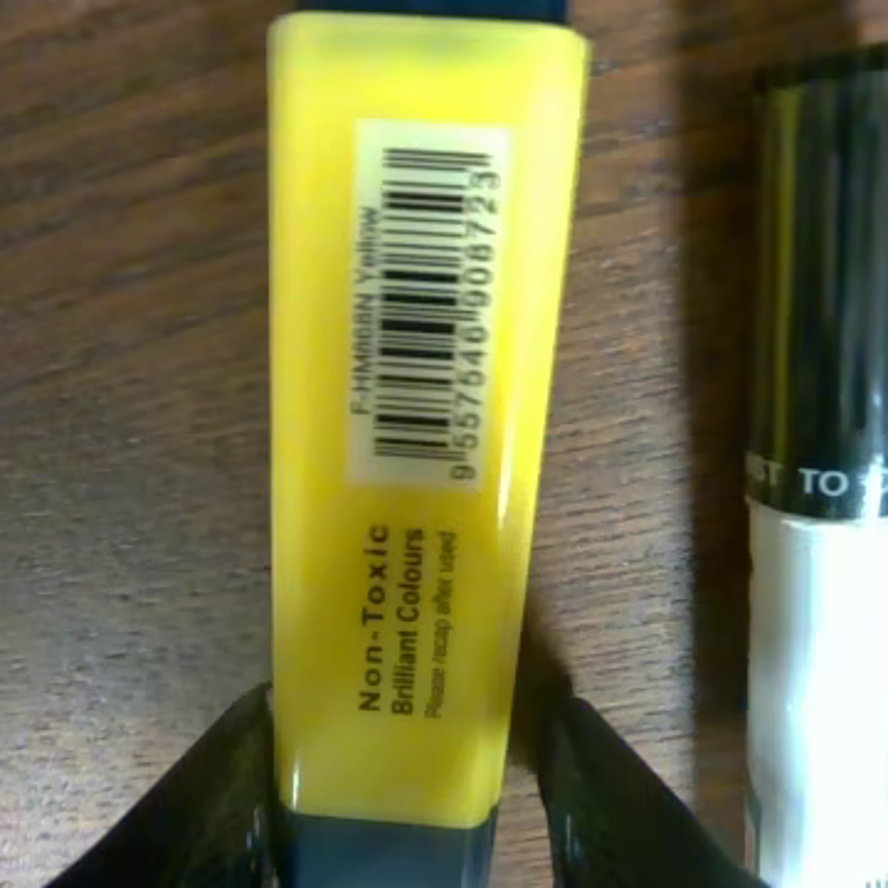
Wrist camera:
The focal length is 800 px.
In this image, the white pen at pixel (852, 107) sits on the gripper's right.
